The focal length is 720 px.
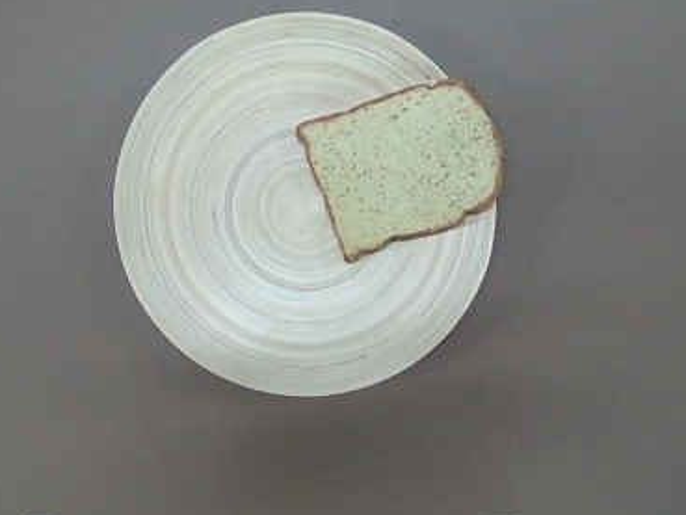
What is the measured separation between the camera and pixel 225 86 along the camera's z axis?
56.3 cm

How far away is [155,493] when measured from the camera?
0.62m

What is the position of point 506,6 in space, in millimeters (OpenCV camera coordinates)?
(129, -199, 575)

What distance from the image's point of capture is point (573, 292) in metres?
0.60

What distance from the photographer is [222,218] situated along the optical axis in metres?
0.59

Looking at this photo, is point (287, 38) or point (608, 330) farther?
point (608, 330)

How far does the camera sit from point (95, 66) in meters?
0.58

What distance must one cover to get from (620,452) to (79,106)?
0.54 m

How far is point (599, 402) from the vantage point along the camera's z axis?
0.61 metres

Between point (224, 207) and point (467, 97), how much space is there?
0.21 metres

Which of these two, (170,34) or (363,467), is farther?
(363,467)

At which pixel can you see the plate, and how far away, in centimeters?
(242, 209), 59.1 centimeters

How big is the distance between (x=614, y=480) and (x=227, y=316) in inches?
14.13

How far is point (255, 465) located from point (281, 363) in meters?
0.10

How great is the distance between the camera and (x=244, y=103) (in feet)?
1.87

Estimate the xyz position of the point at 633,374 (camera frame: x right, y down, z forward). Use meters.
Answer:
(0.243, 0.099, 0.611)

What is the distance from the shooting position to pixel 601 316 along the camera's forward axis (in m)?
0.60

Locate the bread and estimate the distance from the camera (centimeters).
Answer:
(402,170), 55.3 centimeters
